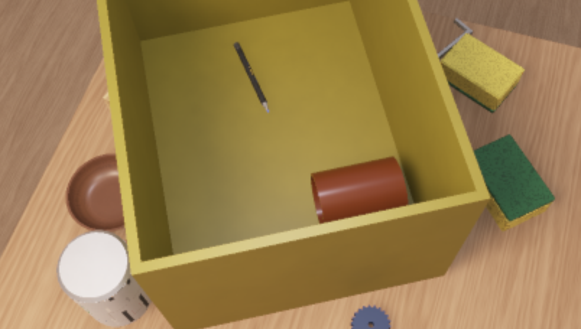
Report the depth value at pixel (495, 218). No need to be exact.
Roughly 81 cm.
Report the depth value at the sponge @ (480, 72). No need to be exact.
Roughly 85 cm.
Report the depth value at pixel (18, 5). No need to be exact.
Roughly 204 cm.
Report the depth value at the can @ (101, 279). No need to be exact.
Roughly 68 cm.
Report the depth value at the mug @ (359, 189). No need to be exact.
Roughly 73 cm.
